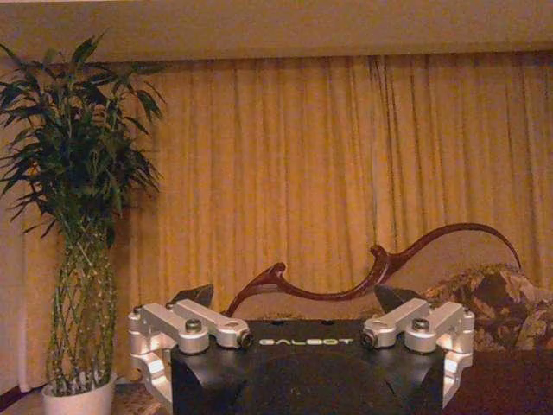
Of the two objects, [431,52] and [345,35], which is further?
[431,52]

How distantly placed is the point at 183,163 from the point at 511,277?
2.08 metres

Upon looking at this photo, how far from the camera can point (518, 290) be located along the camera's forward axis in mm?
1593

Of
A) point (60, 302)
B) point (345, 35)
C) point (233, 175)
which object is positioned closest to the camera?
point (60, 302)

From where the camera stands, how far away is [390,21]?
1989 mm

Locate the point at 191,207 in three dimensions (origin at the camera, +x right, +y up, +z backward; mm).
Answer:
(-612, 31, -2422)

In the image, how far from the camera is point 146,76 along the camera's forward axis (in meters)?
2.45

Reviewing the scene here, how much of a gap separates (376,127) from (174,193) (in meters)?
1.53

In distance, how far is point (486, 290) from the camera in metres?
1.61

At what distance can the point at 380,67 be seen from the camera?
2.51 meters

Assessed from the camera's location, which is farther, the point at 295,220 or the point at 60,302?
the point at 295,220

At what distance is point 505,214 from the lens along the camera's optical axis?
8.041ft

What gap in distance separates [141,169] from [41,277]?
3.871 ft

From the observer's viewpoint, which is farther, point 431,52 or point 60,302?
point 431,52

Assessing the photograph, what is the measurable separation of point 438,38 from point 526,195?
129.7cm

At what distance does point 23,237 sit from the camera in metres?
2.29

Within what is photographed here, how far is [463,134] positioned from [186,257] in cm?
220.7

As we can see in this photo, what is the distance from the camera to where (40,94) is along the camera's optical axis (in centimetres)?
171.7

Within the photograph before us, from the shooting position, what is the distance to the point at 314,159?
2450 mm

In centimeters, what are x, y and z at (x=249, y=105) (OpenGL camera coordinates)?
(-20.5, 77.8, -246.5)

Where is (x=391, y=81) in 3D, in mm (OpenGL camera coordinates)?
(847, 967, -2507)

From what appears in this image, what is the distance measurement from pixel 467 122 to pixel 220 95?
5.998 feet

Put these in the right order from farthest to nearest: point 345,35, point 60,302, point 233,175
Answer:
point 233,175 → point 345,35 → point 60,302
